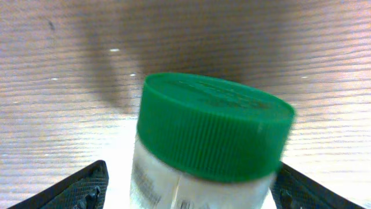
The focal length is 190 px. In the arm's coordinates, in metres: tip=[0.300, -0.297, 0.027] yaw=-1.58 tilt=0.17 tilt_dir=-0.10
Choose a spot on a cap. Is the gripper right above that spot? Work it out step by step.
Cap: at (214, 125)
Going straight down, the gripper lands at: (185, 141)
Offset right in the picture ≈ 0.010 m
Offset up in the picture ≈ 0.034 m
Picture right, in the arm's axes = (cos(yaw), sin(yaw)) = (cos(-1.58), sin(-1.58)) = (-0.009, -1.000)
Picture up, in the arm's axes = (-sin(yaw), cos(yaw)) = (1.000, -0.009)
Move = offset right * picture right + offset up * picture up = 0.010 * (-0.009, -1.000) + 0.034 * (1.000, -0.009) = (0.034, -0.010) m
Target = tip + move = (0.300, -0.297) + (0.034, -0.010) = (0.334, -0.307) m
Length of the move = sqrt(0.034^2 + (-0.010)^2) = 0.035 m
Lined up (within 0.02 m)? 0.035 >= 0.02, so no
